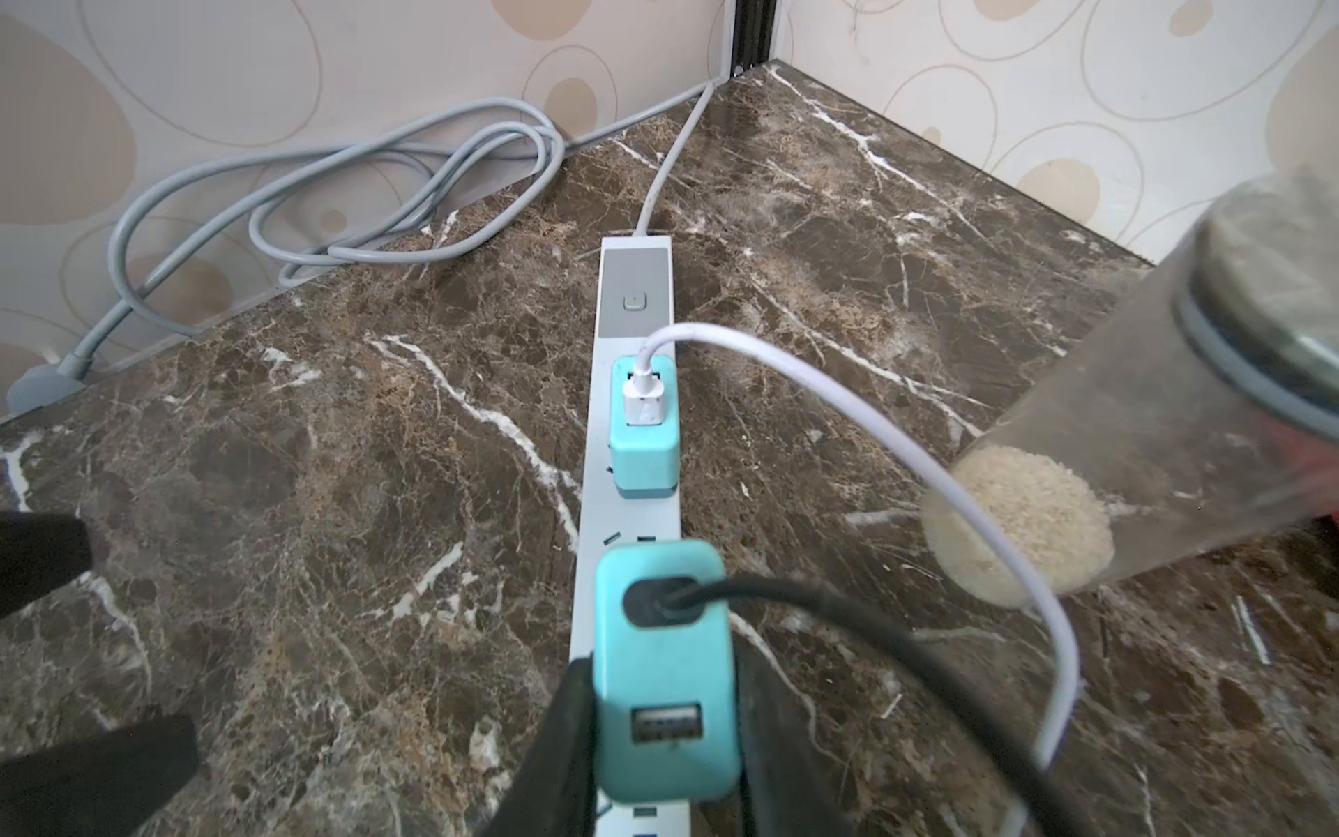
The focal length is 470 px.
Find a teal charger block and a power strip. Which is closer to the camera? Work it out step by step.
Teal charger block: at (667, 667), depth ≈ 8.3 cm
Power strip: at (634, 306), depth ≈ 25.6 cm
Comparison: 8.3 < 25.6
Answer: teal charger block
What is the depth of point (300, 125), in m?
0.323
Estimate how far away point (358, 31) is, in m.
0.313
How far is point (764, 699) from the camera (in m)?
0.078
